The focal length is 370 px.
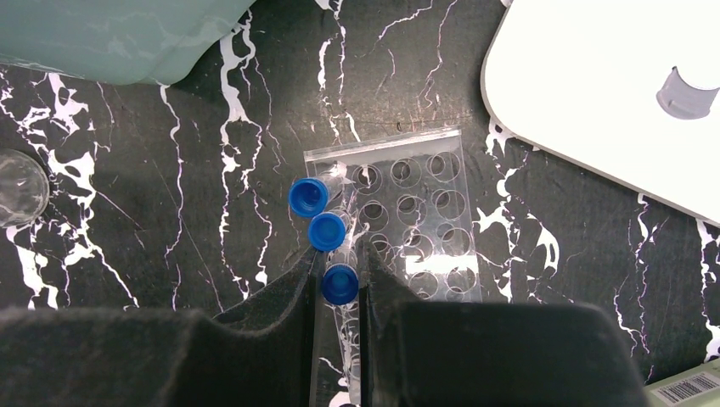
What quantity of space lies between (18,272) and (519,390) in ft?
0.970

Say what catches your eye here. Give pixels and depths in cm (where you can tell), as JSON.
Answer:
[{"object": "blue-capped tube", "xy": [342, 287], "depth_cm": 12.0}, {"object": "clear rack", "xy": [424, 228]}, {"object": "barcode sticker", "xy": [687, 388], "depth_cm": 20.5}]

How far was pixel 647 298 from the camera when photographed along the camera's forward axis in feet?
0.706

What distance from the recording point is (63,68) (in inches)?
5.00

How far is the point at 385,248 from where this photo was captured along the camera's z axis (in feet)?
0.692

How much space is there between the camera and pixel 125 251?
0.720 feet

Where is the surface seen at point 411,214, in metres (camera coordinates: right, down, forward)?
(0.029, 0.004, 0.208)

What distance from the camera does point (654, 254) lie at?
21.2 cm

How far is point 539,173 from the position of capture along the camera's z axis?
0.681 feet

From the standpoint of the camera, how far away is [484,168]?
20.8 centimetres

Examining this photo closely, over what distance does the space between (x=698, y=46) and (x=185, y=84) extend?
0.278 m

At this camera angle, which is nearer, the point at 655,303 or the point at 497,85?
the point at 497,85

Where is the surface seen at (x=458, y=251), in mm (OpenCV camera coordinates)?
(56, 25, 211)

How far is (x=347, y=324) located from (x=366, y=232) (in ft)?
0.190

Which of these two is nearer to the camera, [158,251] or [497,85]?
[497,85]

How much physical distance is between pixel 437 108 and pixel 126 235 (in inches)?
7.76

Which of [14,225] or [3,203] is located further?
[14,225]

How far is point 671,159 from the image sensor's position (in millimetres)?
197
